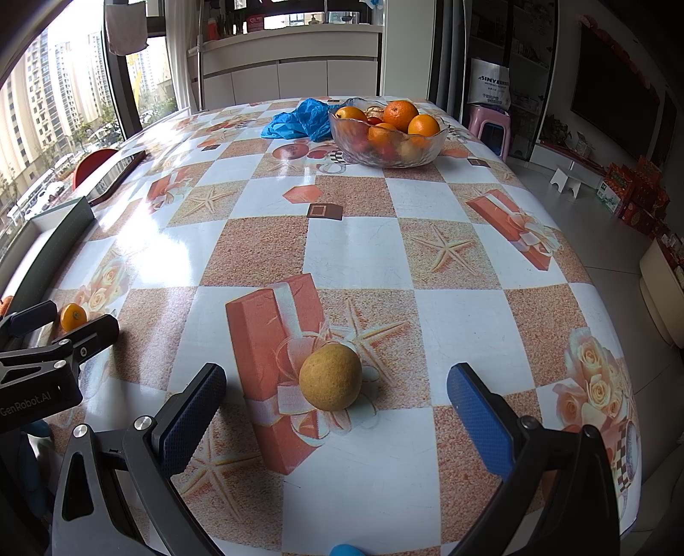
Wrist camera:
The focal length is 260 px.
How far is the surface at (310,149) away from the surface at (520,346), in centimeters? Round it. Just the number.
28
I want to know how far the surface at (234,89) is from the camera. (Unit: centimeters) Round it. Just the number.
115
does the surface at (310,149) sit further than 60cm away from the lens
No
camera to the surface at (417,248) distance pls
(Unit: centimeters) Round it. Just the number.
16
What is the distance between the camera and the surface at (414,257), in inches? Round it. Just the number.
6
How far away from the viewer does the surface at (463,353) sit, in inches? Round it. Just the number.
5
